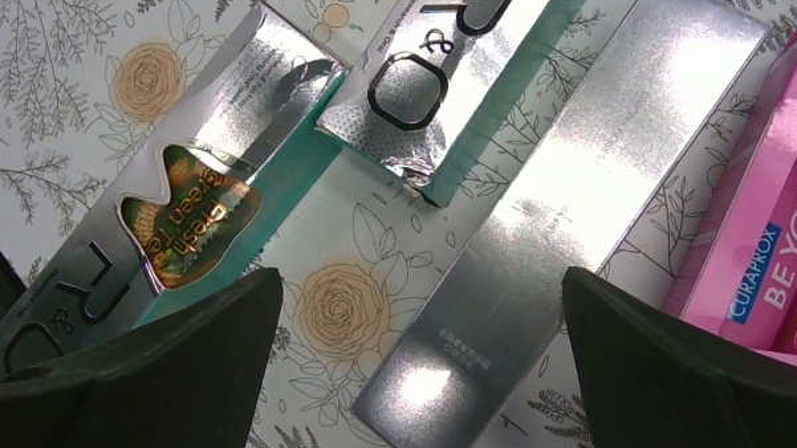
**Question:** Should a centred tool travel towards or away from the right side of the frame to grab the silver box at pixel 682,45?
**Answer:** Towards

**Question:** The pink box at pixel 773,228 would end up on which side, right or left, if the picture were turned through 360°?
**Answer:** Right

**Question:** After turning this image 90 degrees to the right, is the silver box at pixel 682,45 in the bottom or top half?
**Answer:** Bottom

